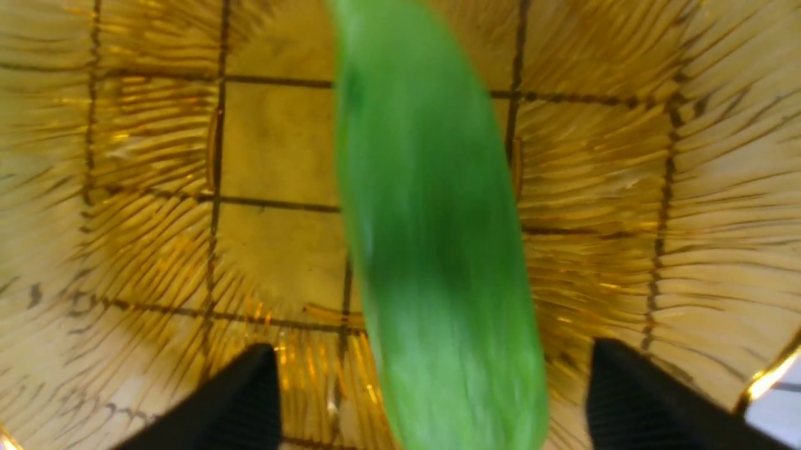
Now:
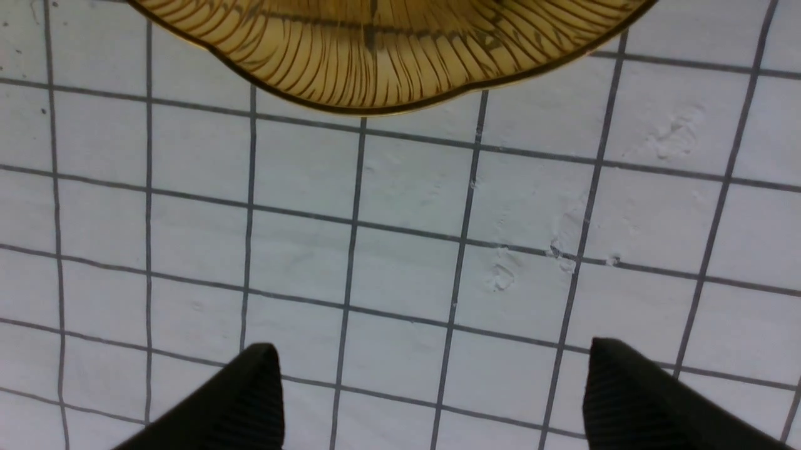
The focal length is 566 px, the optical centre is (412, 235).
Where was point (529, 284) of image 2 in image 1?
out of view
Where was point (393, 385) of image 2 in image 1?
out of view
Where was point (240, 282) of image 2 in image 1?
out of view
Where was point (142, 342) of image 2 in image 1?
out of view
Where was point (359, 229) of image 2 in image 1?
out of view
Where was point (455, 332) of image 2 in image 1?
out of view
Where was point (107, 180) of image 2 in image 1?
out of view
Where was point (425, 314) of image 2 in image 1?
out of view
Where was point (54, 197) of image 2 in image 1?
out of view
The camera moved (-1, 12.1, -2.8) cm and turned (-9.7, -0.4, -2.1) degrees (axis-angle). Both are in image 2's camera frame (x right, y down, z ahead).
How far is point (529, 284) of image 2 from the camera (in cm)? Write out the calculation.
Match in image 1: out of view, so can't triangulate
Depth by eye ≈ 23.9 cm
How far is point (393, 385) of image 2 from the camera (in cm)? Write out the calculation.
Match in image 1: out of view, so can't triangulate
Depth by eye ≈ 25.9 cm
